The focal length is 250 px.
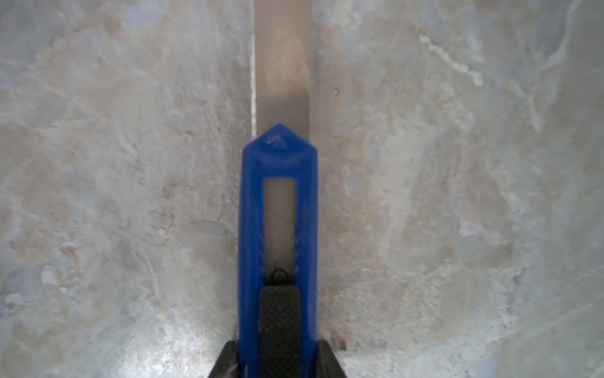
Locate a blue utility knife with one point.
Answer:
(278, 155)

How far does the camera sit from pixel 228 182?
0.09m

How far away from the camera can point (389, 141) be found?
9.5 centimetres

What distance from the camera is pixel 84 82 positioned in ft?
0.25

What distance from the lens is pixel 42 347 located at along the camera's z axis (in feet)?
0.26

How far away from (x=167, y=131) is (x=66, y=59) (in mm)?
37

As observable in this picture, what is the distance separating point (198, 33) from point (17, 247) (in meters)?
0.10

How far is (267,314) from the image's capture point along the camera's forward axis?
7.3cm

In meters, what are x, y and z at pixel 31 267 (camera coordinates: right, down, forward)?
(-0.098, 0.026, 0.077)

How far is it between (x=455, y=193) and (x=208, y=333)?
10.6cm

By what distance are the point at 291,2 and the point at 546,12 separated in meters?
0.09

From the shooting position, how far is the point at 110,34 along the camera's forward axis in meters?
0.08

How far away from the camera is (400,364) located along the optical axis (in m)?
0.10

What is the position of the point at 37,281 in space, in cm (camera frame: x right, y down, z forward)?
(-9.7, 3.1, 7.7)

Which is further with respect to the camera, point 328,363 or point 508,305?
point 508,305

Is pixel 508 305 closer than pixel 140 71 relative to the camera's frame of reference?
No

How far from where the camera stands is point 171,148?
83 millimetres
